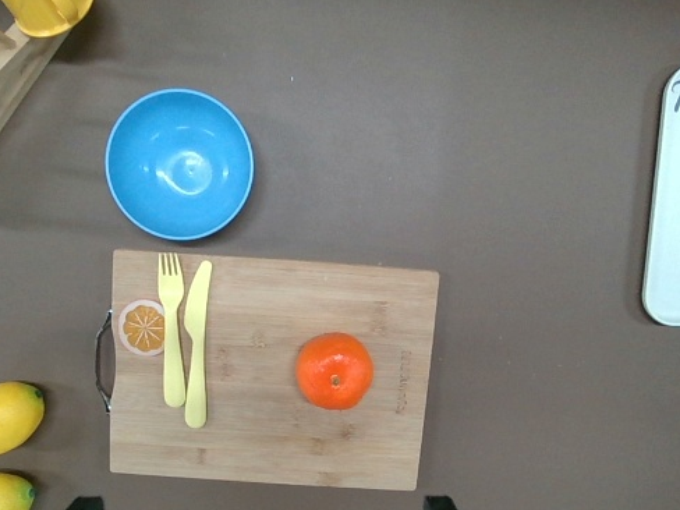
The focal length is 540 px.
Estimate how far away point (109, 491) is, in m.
0.585
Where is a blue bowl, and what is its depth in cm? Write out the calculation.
Location: (179, 151)
Endpoints: (179, 89), (179, 240)
Span in pixels = 240 - 89 = 151 px
Physical span ≈ 13.5 cm
Depth = focal length · physical span / span in pixels = 540 · 13.5 / 151 = 48.3 cm
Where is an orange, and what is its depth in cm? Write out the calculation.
Location: (333, 364)
Endpoints: (296, 371), (372, 371)
Span in pixels = 372 - 296 = 76 px
Physical span ≈ 7.2 cm
Depth = focal length · physical span / span in pixels = 540 · 7.2 / 76 = 51.2 cm
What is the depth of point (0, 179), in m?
0.537
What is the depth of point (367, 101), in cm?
53.3
